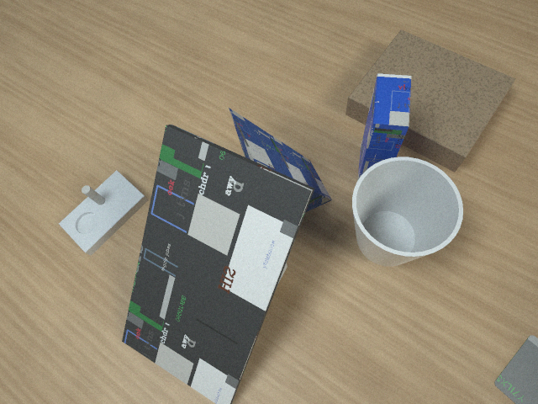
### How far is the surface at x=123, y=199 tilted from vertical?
about 90°

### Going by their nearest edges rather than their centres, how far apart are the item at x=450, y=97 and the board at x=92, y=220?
about 22.9 cm

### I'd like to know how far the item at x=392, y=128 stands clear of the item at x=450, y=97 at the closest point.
about 1.3 cm

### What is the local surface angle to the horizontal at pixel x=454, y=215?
about 81°

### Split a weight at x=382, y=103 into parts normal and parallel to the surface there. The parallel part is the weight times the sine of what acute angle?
about 0°

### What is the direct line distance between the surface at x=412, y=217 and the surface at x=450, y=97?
about 12.8 cm

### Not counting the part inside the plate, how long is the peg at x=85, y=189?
about 3.0 cm

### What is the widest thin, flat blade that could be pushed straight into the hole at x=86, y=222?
about 2.3 cm

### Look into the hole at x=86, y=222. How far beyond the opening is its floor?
about 0.4 cm

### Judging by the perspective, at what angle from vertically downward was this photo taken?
about 23°

